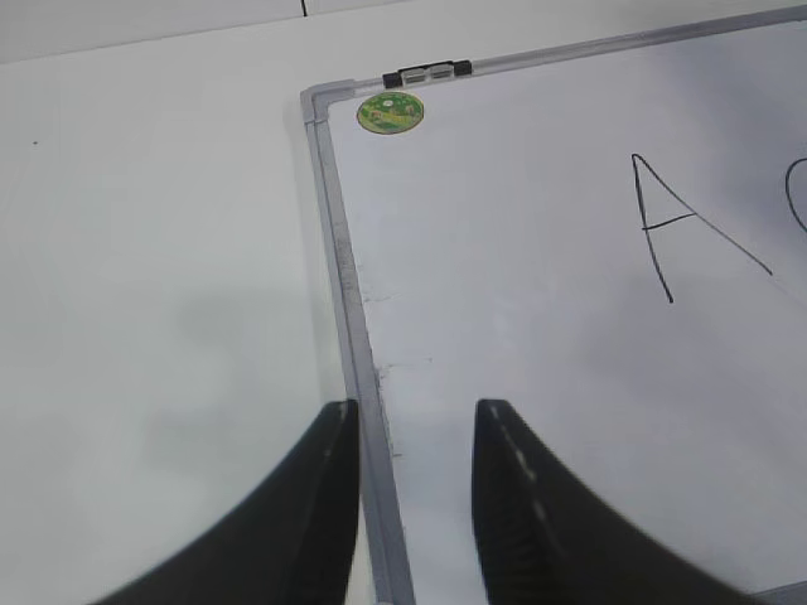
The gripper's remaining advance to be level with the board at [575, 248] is 0.278 m.
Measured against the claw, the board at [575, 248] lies right.
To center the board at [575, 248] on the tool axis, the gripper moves 0.105 m right and 0.047 m down.
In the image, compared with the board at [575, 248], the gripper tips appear lower.
